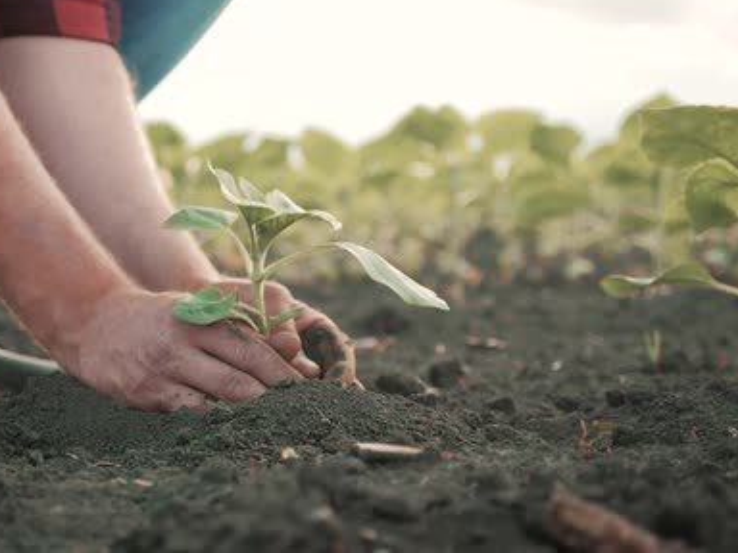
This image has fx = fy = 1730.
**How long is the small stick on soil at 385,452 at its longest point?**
Maybe 0.040 metres.

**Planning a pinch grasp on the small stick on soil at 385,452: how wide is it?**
roughly 0.010 metres

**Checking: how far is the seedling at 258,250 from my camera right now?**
The seedling at 258,250 sits about 1.153 metres away.

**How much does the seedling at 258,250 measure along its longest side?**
That's around 0.190 metres.

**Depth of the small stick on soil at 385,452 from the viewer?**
About 1.013 metres from the camera.

